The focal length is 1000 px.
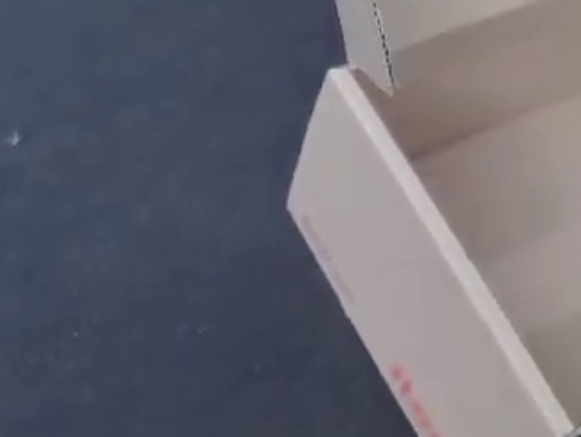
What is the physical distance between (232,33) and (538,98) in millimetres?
126

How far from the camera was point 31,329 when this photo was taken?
0.325 meters

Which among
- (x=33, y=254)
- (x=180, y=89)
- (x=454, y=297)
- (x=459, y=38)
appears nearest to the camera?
(x=454, y=297)

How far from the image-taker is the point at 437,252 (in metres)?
0.266

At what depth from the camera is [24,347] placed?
32.2 centimetres

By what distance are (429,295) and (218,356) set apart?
0.280ft

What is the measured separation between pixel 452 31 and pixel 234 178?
10.7 centimetres

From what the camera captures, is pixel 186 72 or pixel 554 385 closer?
pixel 554 385

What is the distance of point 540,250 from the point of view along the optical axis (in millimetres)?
371

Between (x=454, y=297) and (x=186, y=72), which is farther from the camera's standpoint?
(x=186, y=72)

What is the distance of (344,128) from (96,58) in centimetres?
13.3

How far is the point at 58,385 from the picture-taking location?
31.8 centimetres

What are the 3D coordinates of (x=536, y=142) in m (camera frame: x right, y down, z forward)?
(0.100, -0.030, 0.392)

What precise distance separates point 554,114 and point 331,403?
0.520 feet

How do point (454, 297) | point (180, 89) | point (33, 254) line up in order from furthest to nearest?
point (180, 89)
point (33, 254)
point (454, 297)

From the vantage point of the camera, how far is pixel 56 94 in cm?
36.7

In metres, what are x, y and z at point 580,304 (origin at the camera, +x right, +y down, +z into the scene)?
(0.110, 0.034, 0.363)

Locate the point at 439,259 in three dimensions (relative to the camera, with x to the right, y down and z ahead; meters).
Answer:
(0.040, 0.011, 0.266)

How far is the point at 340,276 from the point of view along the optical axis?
0.337 m

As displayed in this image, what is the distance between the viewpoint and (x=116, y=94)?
0.371m

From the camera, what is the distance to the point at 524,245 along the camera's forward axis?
0.371 metres
